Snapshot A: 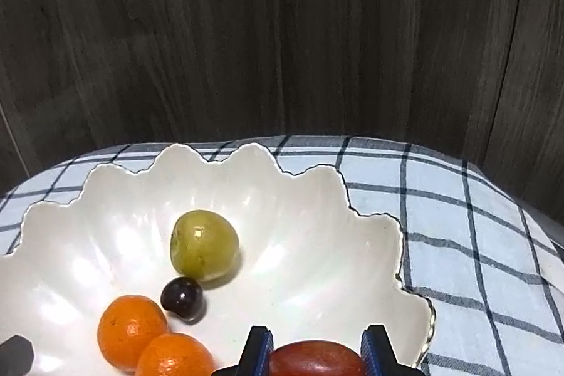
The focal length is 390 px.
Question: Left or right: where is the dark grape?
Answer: Left

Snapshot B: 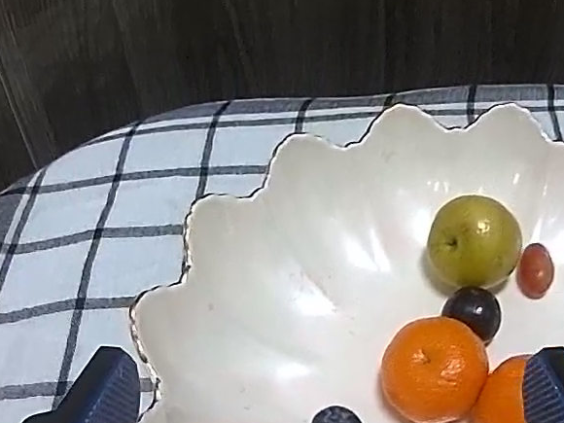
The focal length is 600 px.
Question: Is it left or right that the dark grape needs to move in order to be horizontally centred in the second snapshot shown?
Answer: Left

